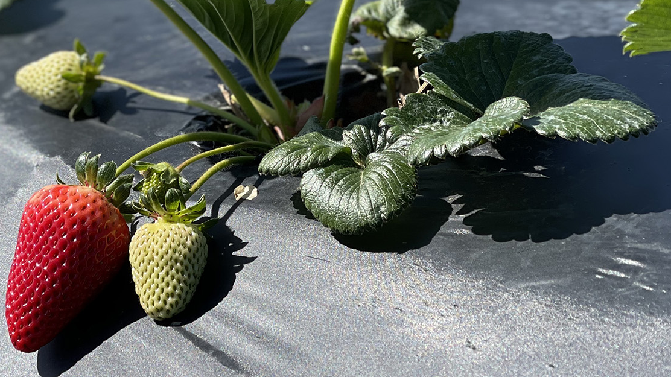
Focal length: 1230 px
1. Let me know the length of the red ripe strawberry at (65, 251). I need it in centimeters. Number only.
5.3
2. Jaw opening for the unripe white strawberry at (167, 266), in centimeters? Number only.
1.9
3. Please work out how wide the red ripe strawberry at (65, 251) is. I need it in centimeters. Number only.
2.6
